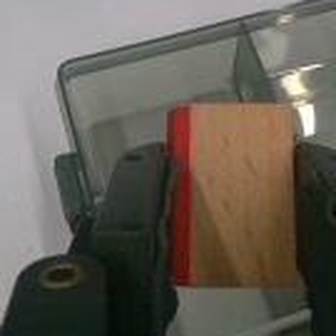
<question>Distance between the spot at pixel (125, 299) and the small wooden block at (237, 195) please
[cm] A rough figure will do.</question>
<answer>around 3 centimetres</answer>
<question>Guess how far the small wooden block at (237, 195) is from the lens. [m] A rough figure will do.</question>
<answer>around 0.09 metres</answer>
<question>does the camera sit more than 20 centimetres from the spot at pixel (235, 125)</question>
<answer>no</answer>
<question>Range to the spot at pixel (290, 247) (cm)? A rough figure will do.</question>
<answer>around 9 centimetres</answer>
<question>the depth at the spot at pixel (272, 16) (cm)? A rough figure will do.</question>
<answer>around 18 centimetres</answer>
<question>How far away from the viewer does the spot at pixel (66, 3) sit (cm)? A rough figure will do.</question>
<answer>around 24 centimetres</answer>
